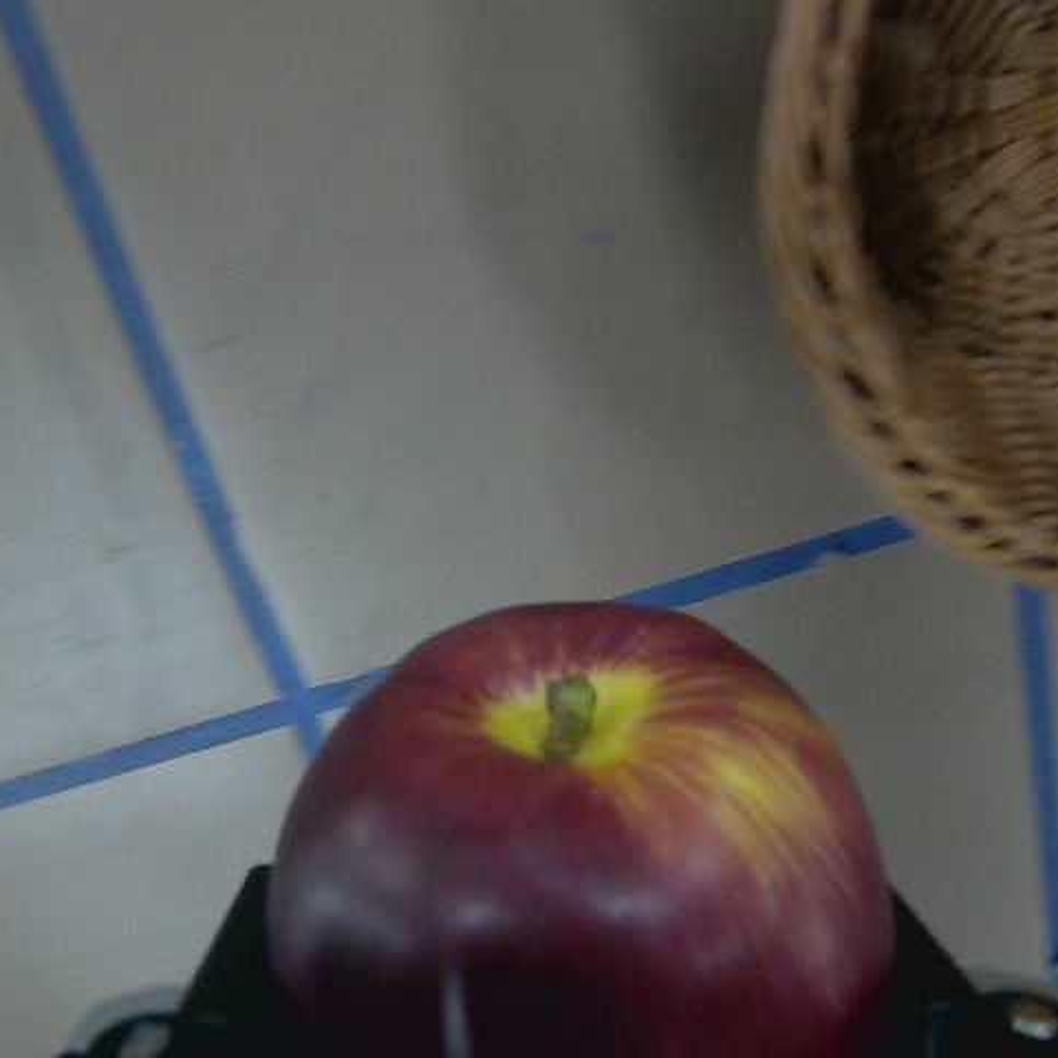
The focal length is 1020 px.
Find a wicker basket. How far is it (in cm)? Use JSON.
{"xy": [970, 159], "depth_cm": 27.7}
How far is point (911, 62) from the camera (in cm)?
26.8
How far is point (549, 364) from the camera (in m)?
0.295
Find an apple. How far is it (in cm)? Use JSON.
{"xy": [585, 838], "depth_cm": 10.7}
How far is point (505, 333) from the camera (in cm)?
29.1
